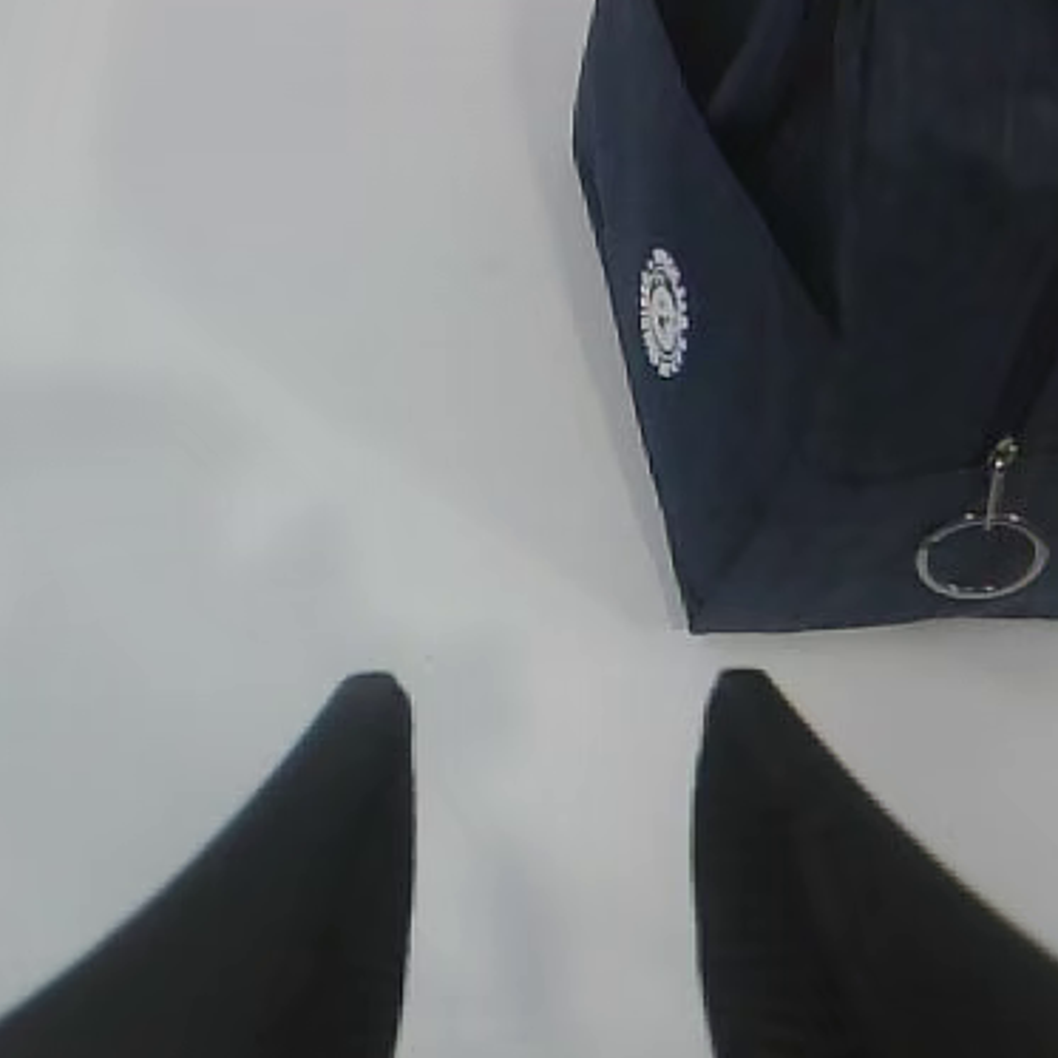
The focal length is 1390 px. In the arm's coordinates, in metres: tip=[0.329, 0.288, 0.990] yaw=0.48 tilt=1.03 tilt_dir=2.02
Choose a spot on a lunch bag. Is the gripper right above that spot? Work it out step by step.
Lunch bag: pixel (894, 137)
Where the gripper would land: below the image
Error right in the image ≈ 0.066 m
Error up in the image ≈ 0.149 m
Image right, in the arm's axes = (cos(yaw), sin(yaw)) = (cos(0.48), sin(0.48)) = (0.887, 0.462)
Image up, in the arm's axes = (-sin(yaw), cos(yaw)) = (-0.462, 0.887)
Move = error right * image right + error up * image up = 0.066 * (0.887, 0.462) + 0.149 * (-0.462, 0.887) = (-0.010, 0.163) m
New position = tip + move = (0.329, 0.288) + (-0.010, 0.163) = (0.319, 0.451) m
Length of the move = sqrt((-0.010)^2 + 0.163^2) = 0.163 m
Lined up (within 0.02 m)? 0.163 >= 0.02, so no
